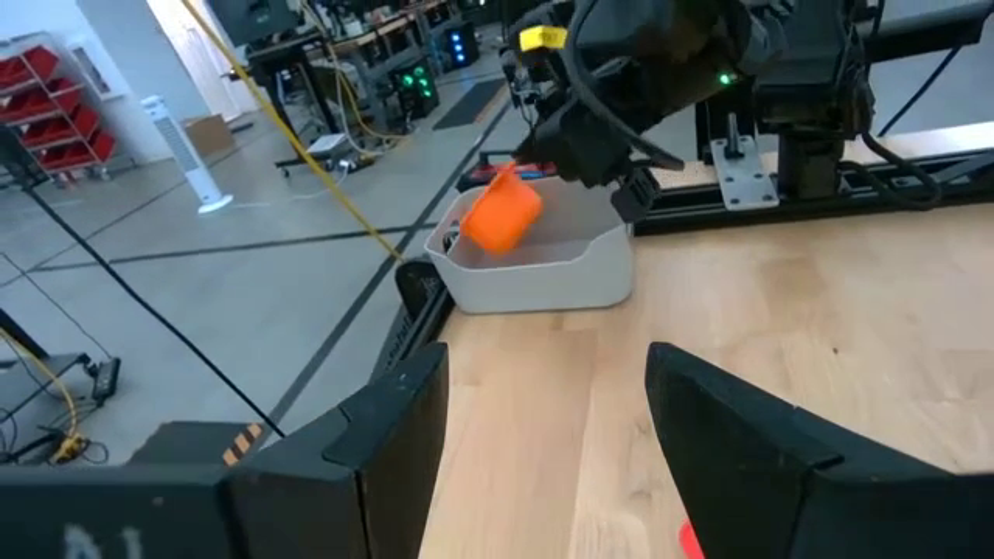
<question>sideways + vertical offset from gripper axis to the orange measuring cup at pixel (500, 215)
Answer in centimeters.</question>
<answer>left by 1.2 centimeters and down by 5.0 centimeters</answer>
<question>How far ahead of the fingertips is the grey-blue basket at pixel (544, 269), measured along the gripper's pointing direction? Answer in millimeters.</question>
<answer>334 millimeters</answer>
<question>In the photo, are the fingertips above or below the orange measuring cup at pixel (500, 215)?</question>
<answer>below</answer>
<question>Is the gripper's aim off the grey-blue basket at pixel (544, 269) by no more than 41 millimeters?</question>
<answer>nope</answer>
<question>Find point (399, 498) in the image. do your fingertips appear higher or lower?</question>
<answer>higher</answer>
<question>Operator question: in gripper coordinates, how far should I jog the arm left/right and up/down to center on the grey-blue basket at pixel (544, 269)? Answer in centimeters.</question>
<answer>right by 2.8 centimeters and down by 8.7 centimeters</answer>
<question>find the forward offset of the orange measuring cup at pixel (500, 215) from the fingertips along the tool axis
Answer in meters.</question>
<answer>0.392 meters</answer>
